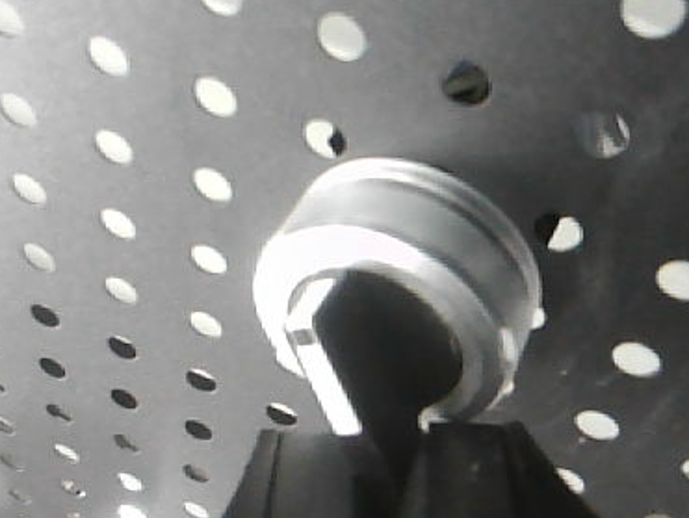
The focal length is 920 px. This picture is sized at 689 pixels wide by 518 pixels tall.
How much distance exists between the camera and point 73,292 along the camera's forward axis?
17.5 centimetres

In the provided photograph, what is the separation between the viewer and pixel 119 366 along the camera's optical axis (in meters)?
0.19

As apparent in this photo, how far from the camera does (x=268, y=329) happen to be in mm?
133

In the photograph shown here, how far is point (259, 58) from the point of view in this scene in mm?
127

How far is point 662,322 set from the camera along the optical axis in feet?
0.43

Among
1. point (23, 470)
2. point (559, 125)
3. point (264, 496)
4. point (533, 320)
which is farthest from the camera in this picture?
point (23, 470)

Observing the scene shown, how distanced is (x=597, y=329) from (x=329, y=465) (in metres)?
0.06

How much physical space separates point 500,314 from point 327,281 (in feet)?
0.08

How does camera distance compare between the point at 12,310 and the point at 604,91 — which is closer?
the point at 604,91

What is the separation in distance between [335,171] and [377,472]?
0.162ft

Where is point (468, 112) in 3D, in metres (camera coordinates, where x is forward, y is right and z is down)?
(0.122, 0.017, -0.020)

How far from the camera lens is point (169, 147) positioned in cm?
14.3

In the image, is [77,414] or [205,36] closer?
[205,36]

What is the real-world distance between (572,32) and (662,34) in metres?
0.01

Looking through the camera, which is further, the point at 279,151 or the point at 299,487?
the point at 279,151

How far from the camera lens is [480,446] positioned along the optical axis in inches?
3.91

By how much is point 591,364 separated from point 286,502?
66 millimetres

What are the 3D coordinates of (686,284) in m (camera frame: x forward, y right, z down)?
(0.125, 0.047, 0.004)

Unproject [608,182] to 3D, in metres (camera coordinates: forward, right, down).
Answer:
(0.120, 0.035, -0.010)

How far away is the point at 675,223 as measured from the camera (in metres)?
0.12

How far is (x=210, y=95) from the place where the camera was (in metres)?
0.13

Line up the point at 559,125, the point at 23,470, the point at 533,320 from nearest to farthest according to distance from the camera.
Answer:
the point at 559,125 < the point at 533,320 < the point at 23,470
